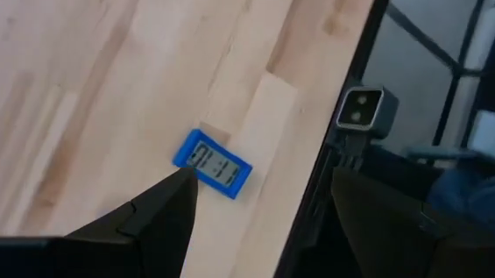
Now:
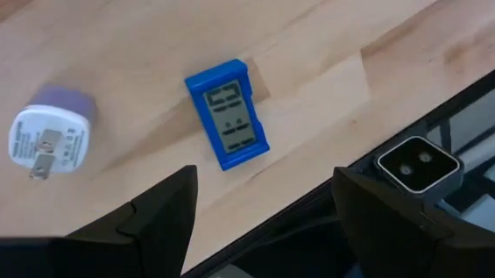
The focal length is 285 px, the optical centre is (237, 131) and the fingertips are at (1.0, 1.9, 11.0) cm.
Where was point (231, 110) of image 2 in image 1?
[210, 160]
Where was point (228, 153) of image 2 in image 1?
[229, 187]
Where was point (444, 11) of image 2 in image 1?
[300, 10]
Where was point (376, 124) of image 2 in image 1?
[318, 101]
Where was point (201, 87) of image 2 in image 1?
[183, 158]
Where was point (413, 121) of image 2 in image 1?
[343, 82]
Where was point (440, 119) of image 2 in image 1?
[364, 65]
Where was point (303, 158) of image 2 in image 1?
[285, 156]
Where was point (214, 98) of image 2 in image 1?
[195, 160]
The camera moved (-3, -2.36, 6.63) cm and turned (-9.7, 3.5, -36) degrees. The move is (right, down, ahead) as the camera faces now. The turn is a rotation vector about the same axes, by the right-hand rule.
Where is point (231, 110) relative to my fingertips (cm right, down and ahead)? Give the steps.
In image 1: (210, 160)
Lens distortion: small
Corrected for the turn = (210, 160) rotated by (9.7, -3.5, 36) degrees = (196, 88)
Parallax in x = 196 - 231 = -35 px
Pixels from centre = 196 - 237 = -41 px
Depth = (focal length × move right - pixels from centre × move ahead) / parallax = (285 × (-3) - (-41) × 6.63) / (-35) = (-855 - (-271.83)) / (-35) = -583.17 / (-35) = 16.7 cm
Right of the camera = (x - centre x) × depth / focal length = (231 - 237) × 16.7 / 285 = -0.4 cm
Down from the camera = (y - centre y) × depth / focal length = (110 - 131) × 16.7 / 285 = -1.2 cm
From the fingertips = (right, down, depth) - fingertips = (-0.4, -1.2, 16.7) - (1.0, 1.9, 11.0) = (-1.4, -3.1, 5.7) cm
Would closing now pinch that exact spot? no
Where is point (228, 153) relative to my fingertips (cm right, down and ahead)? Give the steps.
In image 1: (229, 187)
Lens distortion: small
Corrected for the turn = (229, 187) rotated by (9.7, -3.5, 36) degrees = (196, 121)
Parallax in x = 196 - 228 = -32 px
Pixels from centre = 196 - 237 = -41 px
Depth = (focal length × move right - pixels from centre × move ahead) / parallax = (285 × (-3) - (-41) × 6.63) / (-32) = (-855 - (-271.83)) / (-32) = -583.17 / (-32) = 18.2 cm
Right of the camera = (x - centre x) × depth / focal length = (228 - 237) × 18.2 / 285 = -0.6 cm
Down from the camera = (y - centre y) × depth / focal length = (153 - 131) × 18.2 / 285 = 1.4 cm
From the fingertips = (right, down, depth) - fingertips = (-0.6, 1.4, 18.2) - (1.0, 1.9, 11.0) = (-1.6, -0.5, 7.2) cm
Would closing now pinch that exact spot? no
